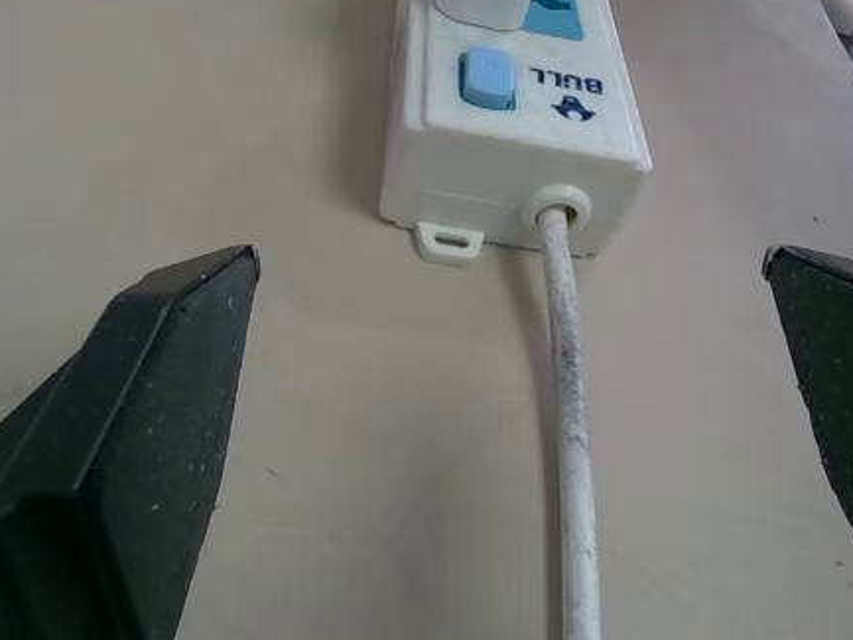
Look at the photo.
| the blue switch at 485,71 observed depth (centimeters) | 17.0 |
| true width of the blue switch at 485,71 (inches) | 0.5 |
